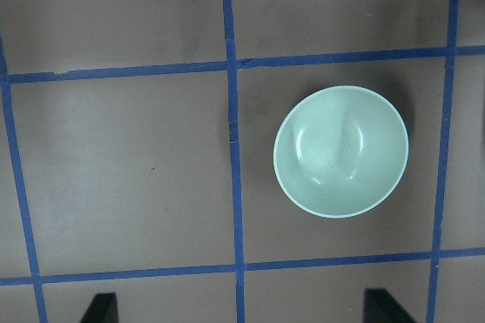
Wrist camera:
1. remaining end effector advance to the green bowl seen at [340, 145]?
29.8 cm
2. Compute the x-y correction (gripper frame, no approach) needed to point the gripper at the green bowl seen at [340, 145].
13.5 cm right, then 3.4 cm up
